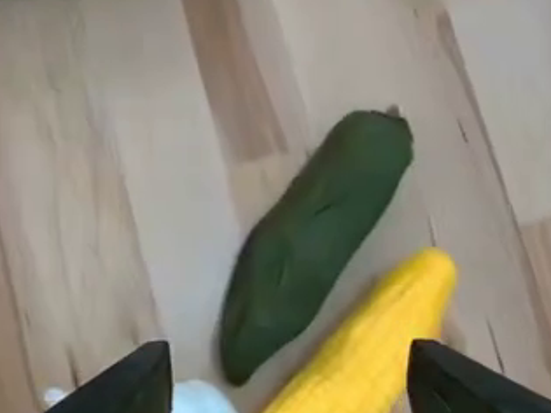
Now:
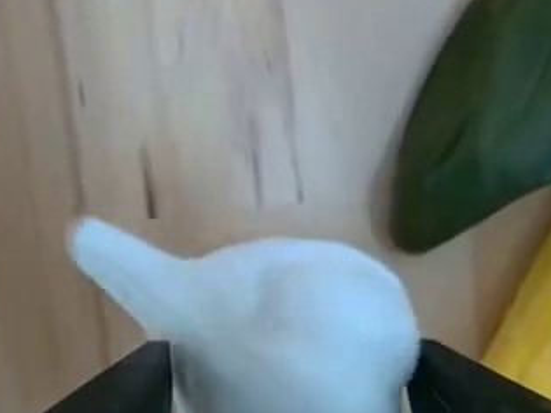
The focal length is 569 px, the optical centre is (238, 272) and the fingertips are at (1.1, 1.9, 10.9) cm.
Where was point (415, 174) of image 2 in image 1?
[226, 337]
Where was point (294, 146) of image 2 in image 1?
[161, 333]
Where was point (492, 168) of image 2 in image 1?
[264, 329]
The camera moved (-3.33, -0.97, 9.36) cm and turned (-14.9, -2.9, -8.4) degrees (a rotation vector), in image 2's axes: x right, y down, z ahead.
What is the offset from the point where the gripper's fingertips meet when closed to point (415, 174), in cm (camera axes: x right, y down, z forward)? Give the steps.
Same point in image 1: (226, 337)
Lens distortion: small
With the camera's turn undone = (226, 337) rotated by (14.9, 2.9, 8.4) degrees = (256, 188)
Disparity in x = 256 - 415 = -159 px
Pixels from centre = 256 - 238 = 18 px
Depth = (focal length * move right - pixels from centre * move ahead) / disparity = (569 * (-3.33) - 18 * 9.36) / (-159) = (-1894.77 - 168.48) / (-159) = -2063.25 / (-159) = 13.0 cm
Right of the camera = (x - centre x) * depth / focal length = (415 - 238) * 13.0 / 569 = 4.0 cm
Down from the camera = (y - centre y) * depth / focal length = (174 - 272) * 13.0 / 569 = -2.2 cm
Offset = (right, down, depth) - fingertips = (4.0, -2.2, 13.0) - (1.1, 1.9, 10.9) = (2.9, -4.1, 2.1) cm
Between the fingers? no
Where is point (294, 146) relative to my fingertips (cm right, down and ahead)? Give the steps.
Same point in image 1: (161, 333)
Lens distortion: small
With the camera's turn undone = (161, 333) rotated by (14.9, 2.9, 8.4) degrees = (193, 175)
Disparity in x = 193 - 294 = -101 px
Pixels from centre = 193 - 238 = -45 px
Depth = (focal length * move right - pixels from centre * move ahead) / disparity = (569 * (-3.33) - (-45) * 9.36) / (-101) = (-1894.77 - (-421.2)) / (-101) = -1473.57 / (-101) = 14.6 cm
Right of the camera = (x - centre x) * depth / focal length = (294 - 238) * 14.6 / 569 = 1.4 cm
Down from the camera = (y - centre y) * depth / focal length = (146 - 272) * 14.6 / 569 = -3.2 cm
Offset = (right, down, depth) - fingertips = (1.4, -3.2, 14.6) - (1.1, 1.9, 10.9) = (0.3, -5.1, 3.7) cm
Between the fingers? no
